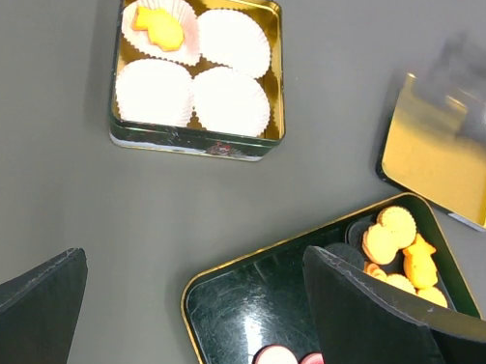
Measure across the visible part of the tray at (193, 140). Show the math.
Real size ≈ 17.6 cm
Opposite edges: (114, 58), (282, 77)
Apparent size = √((282 − 114)² + (77 − 58)²) = 169 px
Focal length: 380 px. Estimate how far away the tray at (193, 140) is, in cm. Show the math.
Distance = focal length × real size / apparent size = 380 × 17.6 / 169 = 39.6 cm
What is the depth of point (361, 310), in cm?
9.5
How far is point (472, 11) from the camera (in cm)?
55.9
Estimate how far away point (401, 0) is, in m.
0.530
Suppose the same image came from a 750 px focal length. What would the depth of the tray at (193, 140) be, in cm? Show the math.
Distance = focal length × real size / apparent size = 750 × 17.6 / 169 = 78.1 cm
